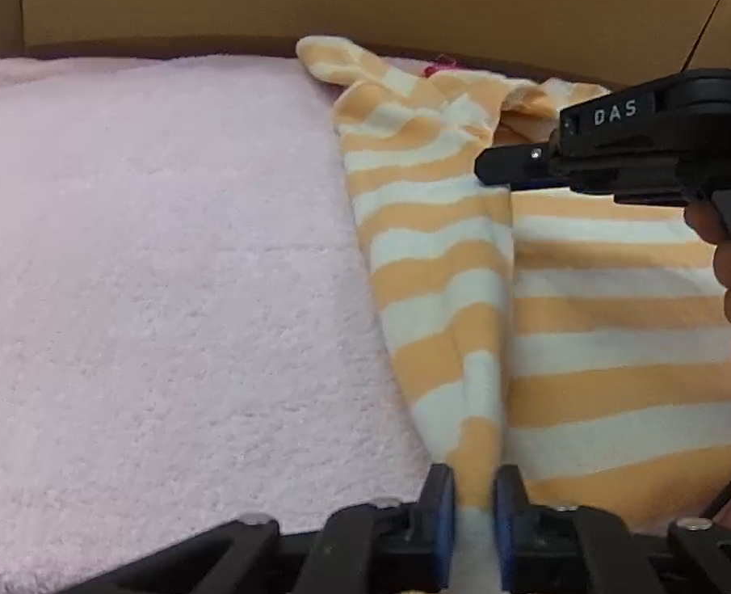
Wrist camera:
the point at (13, 118) vs the pink towel at (103, 280) closest ... the pink towel at (103, 280)
depth order the point at (307, 157) vs the point at (376, 220) - farther ... the point at (307, 157)
the point at (556, 56) distance from lens ... 554 mm
lens-to-point at (725, 400) distance ... 231 mm
the point at (427, 515) distance from viewpoint ... 104 mm
the point at (619, 258) distance from viewpoint ... 312 mm
